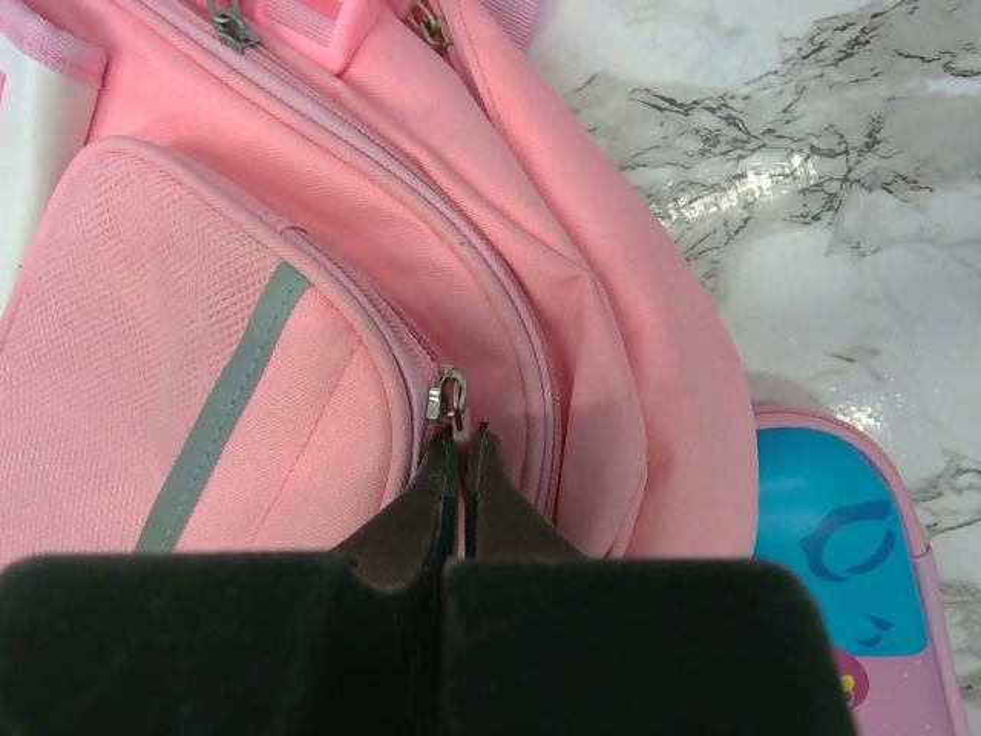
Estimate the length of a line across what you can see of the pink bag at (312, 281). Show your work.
Actual size ≈ 19.4 cm
Edge pixels: (19, 281), (696, 281)
Size in the image = 696 - 19 = 677 px
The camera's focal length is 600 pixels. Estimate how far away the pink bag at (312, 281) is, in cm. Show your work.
Depth = focal length × actual size / size in the image = 600 × 19.4 / 677 = 17.2 cm
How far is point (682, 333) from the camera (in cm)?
15.4
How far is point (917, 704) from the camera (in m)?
0.177
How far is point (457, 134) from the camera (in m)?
0.159
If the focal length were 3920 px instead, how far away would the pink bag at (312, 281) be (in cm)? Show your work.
Depth = focal length × actual size / size in the image = 3920 × 19.4 / 677 = 112.3 cm
